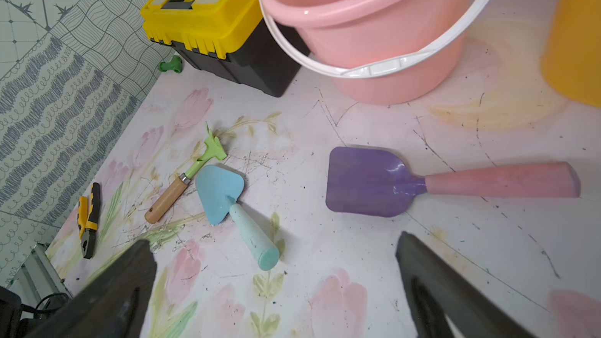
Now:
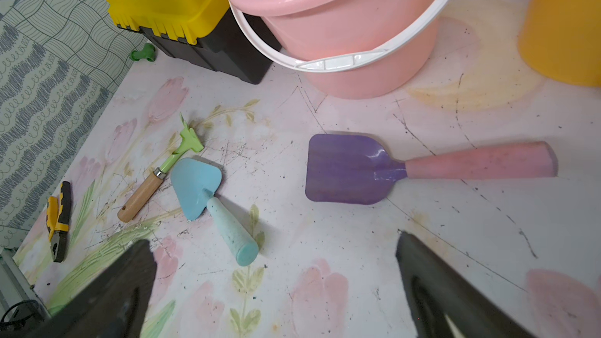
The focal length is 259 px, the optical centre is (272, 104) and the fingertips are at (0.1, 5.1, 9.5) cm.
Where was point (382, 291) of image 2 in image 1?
[400, 303]
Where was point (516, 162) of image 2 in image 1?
[537, 182]
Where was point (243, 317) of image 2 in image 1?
[263, 320]
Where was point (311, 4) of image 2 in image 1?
[346, 17]
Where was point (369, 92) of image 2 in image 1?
[392, 105]
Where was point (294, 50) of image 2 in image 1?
[327, 58]
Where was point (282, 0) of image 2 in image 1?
[318, 13]
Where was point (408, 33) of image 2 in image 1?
[435, 47]
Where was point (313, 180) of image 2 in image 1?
[333, 191]
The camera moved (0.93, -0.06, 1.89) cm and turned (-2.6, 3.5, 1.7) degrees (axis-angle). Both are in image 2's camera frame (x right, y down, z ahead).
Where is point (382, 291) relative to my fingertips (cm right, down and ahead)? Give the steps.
Match in image 1: (400, 303)
Lens distortion: small
Corrected for the turn = (400, 303) rotated by (2.6, -3.5, -1.7) degrees = (382, 276)
Disparity in y = 276 − 291 = -15 px
Pixels from centre = 276 − 104 = 172 px
Depth = (focal length × move down − pixels from centre × move ahead) ÷ disparity = (259 × (-0.06) − 172 × 1.89) ÷ (-15) = (-15.54 − 325.08) ÷ (-15) = -340.62 ÷ (-15) = 22.7 cm
Right of the camera ≈ 9.7 cm
Down from the camera ≈ 15.3 cm
Offset = (right, down, depth) − fingertips = (9.7, 15.3, 22.7) − (0.1, 5.1, 9.5) = (9.6, 10.2, 13.2) cm
Is that point where the fingertips would close? no
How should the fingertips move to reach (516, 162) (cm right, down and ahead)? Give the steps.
Match in image 1: (537, 182)
Lens distortion: small
Corrected for the turn = (537, 182) rotated by (2.6, -3.5, -1.7) degrees = (506, 158)
Disparity in x = 506 − 516 = -10 px
Pixels from centre = 506 − 272 = 234 px
Depth = (focal length × move right − pixels from centre × move ahead) ÷ disparity = (259 × 0.93 − 234 × 1.89) ÷ (-10) = (240.87 − 442.26) ÷ (-10) = -201.39 ÷ (-10) = 20.1 cm
Right of the camera ≈ 19.1 cm
Down from the camera ≈ 4.2 cm
Offset = (right, down, depth) − fingertips = (19.1, 4.2, 20.1) − (0.1, 5.1, 9.5) = (19.0, -0.9, 10.6) cm
Is that point where the fingertips would close? no
